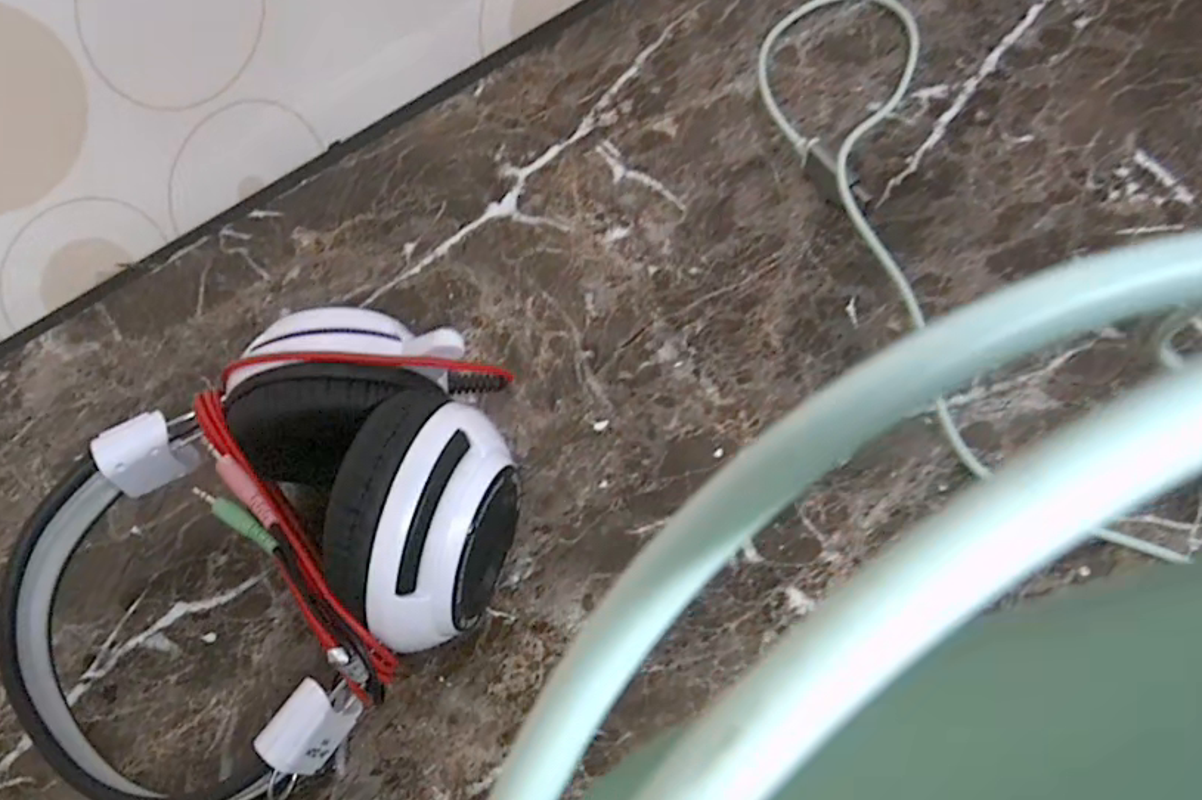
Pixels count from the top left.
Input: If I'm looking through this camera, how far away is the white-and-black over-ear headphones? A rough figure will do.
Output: 16 inches
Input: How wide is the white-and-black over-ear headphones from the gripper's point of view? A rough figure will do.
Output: 6 inches
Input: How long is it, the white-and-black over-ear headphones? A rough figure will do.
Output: 9 inches
